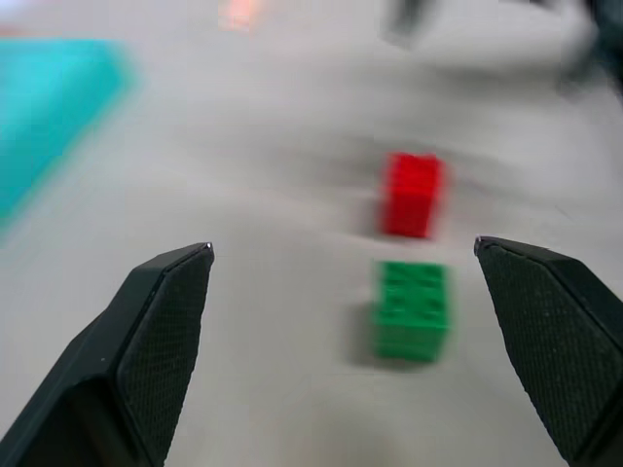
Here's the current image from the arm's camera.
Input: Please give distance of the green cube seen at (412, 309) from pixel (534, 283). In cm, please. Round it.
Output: Approximately 8 centimetres.
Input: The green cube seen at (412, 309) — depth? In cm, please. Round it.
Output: Approximately 15 centimetres.
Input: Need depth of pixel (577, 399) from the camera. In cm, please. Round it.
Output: Approximately 6 centimetres.
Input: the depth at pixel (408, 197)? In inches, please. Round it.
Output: Approximately 8 inches.
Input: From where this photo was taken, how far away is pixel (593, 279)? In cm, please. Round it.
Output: Approximately 7 centimetres.
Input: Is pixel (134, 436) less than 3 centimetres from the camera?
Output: No.
